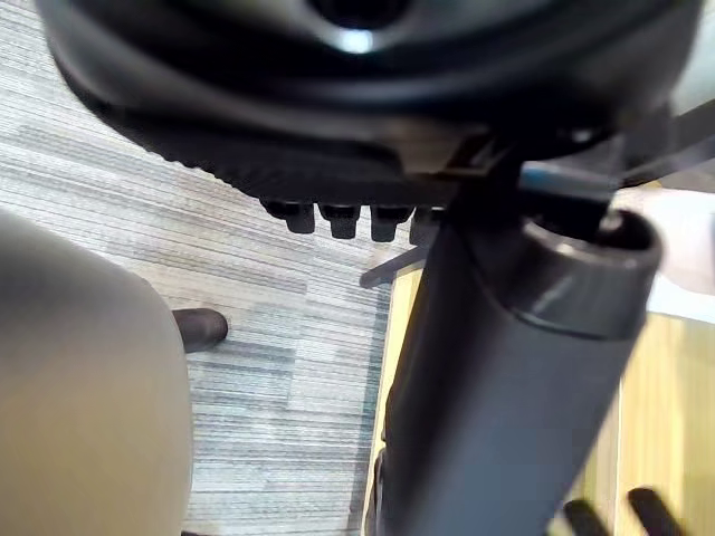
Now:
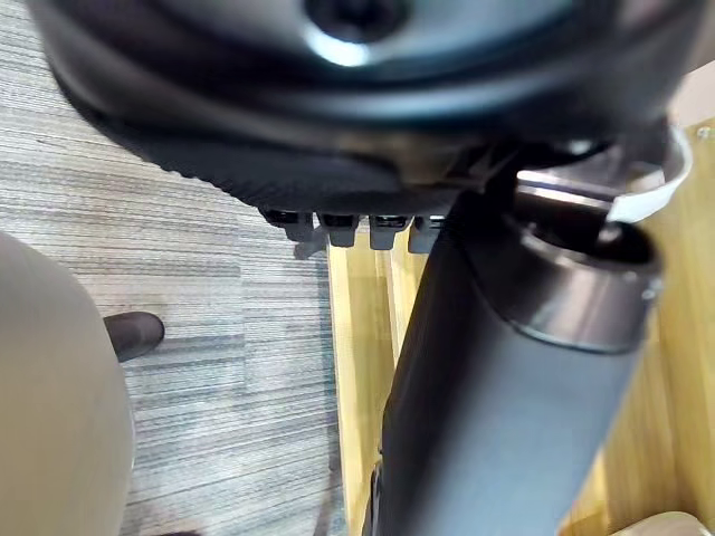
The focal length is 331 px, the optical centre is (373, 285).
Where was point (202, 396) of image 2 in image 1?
[245, 402]
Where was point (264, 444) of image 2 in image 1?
[291, 466]
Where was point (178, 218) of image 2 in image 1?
[263, 231]
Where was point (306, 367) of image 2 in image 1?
[347, 396]
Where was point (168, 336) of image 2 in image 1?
[229, 338]
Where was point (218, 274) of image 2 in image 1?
[286, 288]
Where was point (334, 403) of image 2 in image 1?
[368, 440]
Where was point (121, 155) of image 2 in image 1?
hidden
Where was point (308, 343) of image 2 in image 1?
[354, 372]
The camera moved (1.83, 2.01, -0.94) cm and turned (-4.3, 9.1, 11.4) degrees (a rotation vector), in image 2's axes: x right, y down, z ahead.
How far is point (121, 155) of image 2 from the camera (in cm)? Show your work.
In image 1: hidden, so can't triangulate
Estimated depth ≈ 48.9 cm
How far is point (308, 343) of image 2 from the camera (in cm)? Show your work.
In image 1: (354, 372)
Lens distortion: small
With the camera's turn undone = (354, 372) rotated by (4.3, -9.1, -11.4) degrees = (317, 355)
Disparity in y = 355 - 343 = 12 px
Pixels from centre = 355 - 285 = 70 px
Depth = (focal length · move down - pixels from centre · move ahead) / disparity = (331 · 2.01 - 70 · (-0.94)) / 12 = (665.31 - (-65.8)) / 12 = 731.11 / 12 = 60.9 cm
